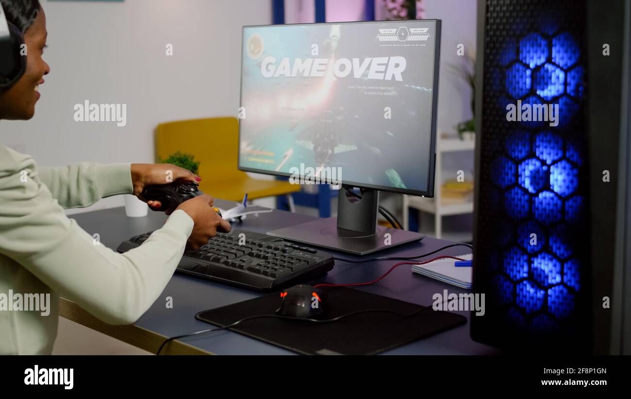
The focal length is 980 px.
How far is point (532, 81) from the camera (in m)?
1.38
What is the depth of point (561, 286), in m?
1.38
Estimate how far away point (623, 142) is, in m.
1.33
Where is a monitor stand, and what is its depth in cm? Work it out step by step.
Position in the image: (349, 228)
Opposite edges: (267, 232), (423, 234)
Span in pixels = √((423 − 267)² + (234 − 232)²) = 156 px
Real span ≈ 33.0 cm
Distance from the camera = focal length × real span ÷ span in pixels = 980 × 33.0 ÷ 156 = 207.3 cm
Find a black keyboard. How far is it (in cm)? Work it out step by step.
Position in the image: (248, 260)
Opposite edges: (118, 251), (332, 268)
Span in pixels = √((332 − 118)² + (268 − 251)²) = 215 px
Real span ≈ 39.3 cm
Distance from the camera = focal length × real span ÷ span in pixels = 980 × 39.3 ÷ 215 = 179.1 cm
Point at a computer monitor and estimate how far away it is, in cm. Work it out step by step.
Position in the image: (342, 118)
Opposite edges: (320, 23), (373, 251)
Span in pixels = √((373 − 320)² + (251 − 23)²) = 234 px
Real span ≈ 48.5 cm
Distance from the camera = focal length × real span ÷ span in pixels = 980 × 48.5 ÷ 234 = 203.1 cm
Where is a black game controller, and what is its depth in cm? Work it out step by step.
Position in the image: (171, 194)
Opposite edges: (142, 197), (203, 192)
Span in pixels = √((203 − 142)² + (197 − 192)²) = 61 px
Real span ≈ 11.6 cm
Distance from the camera = focal length × real span ÷ span in pixels = 980 × 11.6 ÷ 61 = 186.4 cm
